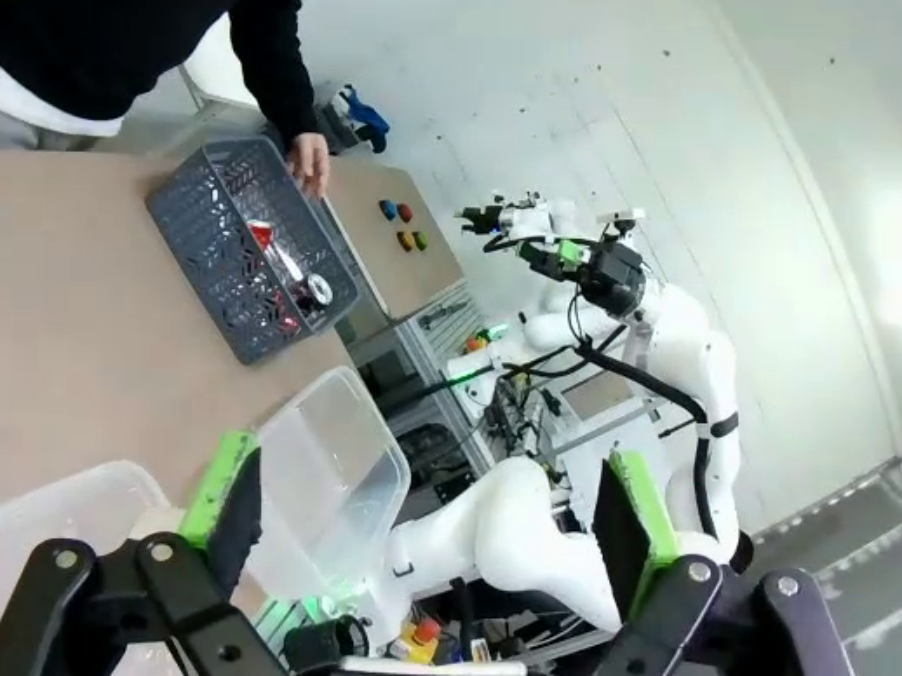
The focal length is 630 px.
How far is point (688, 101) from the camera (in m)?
2.801
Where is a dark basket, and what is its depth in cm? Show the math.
Pixel: (248, 286)
Endpoints: (196, 152), (303, 335)
Size in the image = √((303 - 196)² + (335 - 152)²) = 212 px
Physical size ≈ 27.5 cm
Depth = focal length × physical size / size in the image = 630 × 27.5 / 212 = 81.7 cm
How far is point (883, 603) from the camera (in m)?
2.406
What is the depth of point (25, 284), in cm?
57.9
